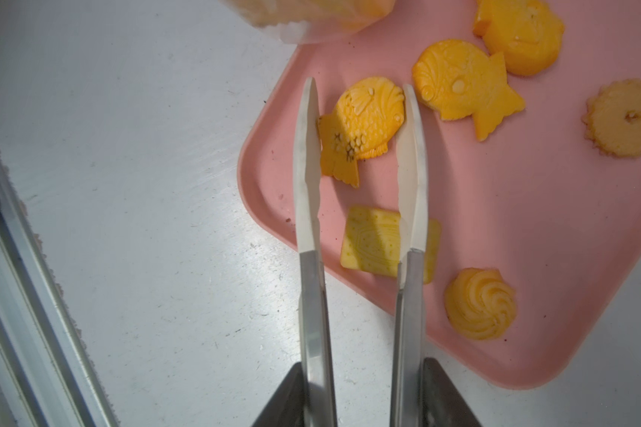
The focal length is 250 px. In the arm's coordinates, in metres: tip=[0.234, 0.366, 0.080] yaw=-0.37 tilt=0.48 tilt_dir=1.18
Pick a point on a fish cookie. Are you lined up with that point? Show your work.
Fish cookie: pixel (360, 123)
Going straight down, the gripper lands at: (353, 320)
Error right in the picture ≈ 0.002 m
Error up in the picture ≈ 0.107 m
Picture right, in the arm's axes = (cos(yaw), sin(yaw)) = (cos(-0.37), sin(-0.37)) = (0.932, -0.362)
Picture up, in the arm's axes = (-sin(yaw), cos(yaw)) = (0.362, 0.932)
Move = error right × picture right + error up × picture up = 0.002 × (0.932, -0.362) + 0.107 × (0.362, 0.932) = (0.041, 0.099) m
New position = tip + move = (0.234, 0.366) + (0.041, 0.099) = (0.275, 0.465) m
Length of the move = √(0.041² + 0.099²) = 0.107 m
Lined up (within 0.02 m)? 0.107 ≥ 0.02, so no
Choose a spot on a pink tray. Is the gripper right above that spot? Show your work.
Pink tray: pixel (516, 233)
Going straight down, the gripper lands at: (353, 320)
Error right in the picture ≈ 0.097 m
Error up in the picture ≈ 0.052 m
Picture right, in the arm's axes = (cos(yaw), sin(yaw)) = (cos(-0.37), sin(-0.37)) = (0.932, -0.362)
Picture up, in the arm's axes = (-sin(yaw), cos(yaw)) = (0.362, 0.932)
Move = error right × picture right + error up × picture up = 0.097 × (0.932, -0.362) + 0.052 × (0.362, 0.932) = (0.109, 0.013) m
New position = tip + move = (0.234, 0.366) + (0.109, 0.013) = (0.343, 0.379) m
Length of the move = √(0.109² + 0.013²) = 0.110 m
Lined up (within 0.02 m)? 0.110 ≥ 0.02, so no
